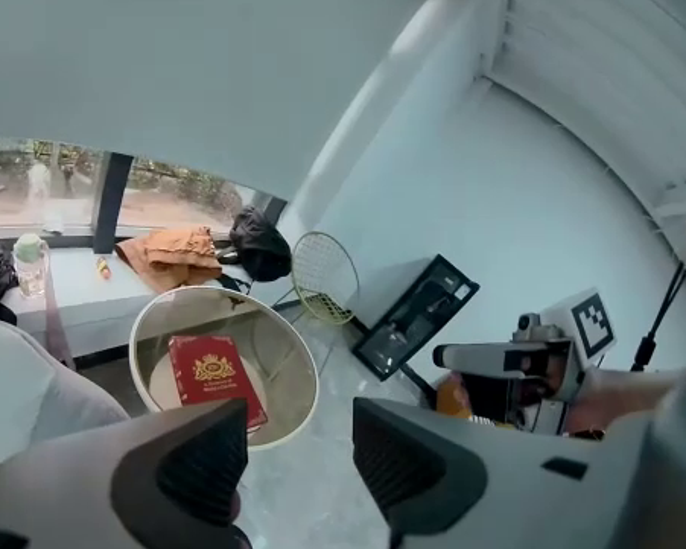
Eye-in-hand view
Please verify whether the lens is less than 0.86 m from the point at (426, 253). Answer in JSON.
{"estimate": false}
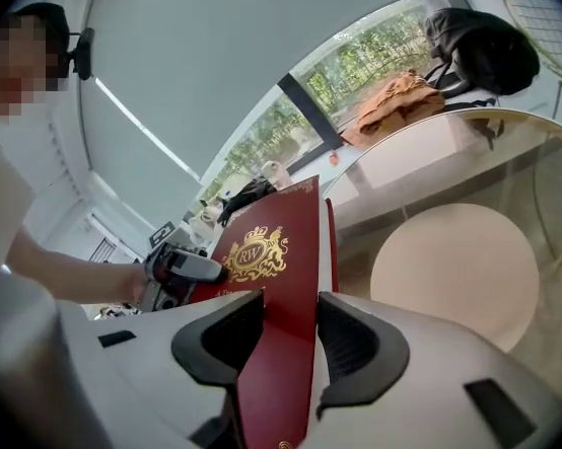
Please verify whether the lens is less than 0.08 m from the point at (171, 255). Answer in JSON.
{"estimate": false}
